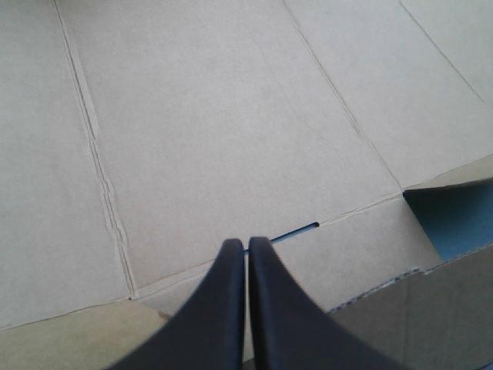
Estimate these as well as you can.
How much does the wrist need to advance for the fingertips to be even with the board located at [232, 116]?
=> 17.4 centimeters
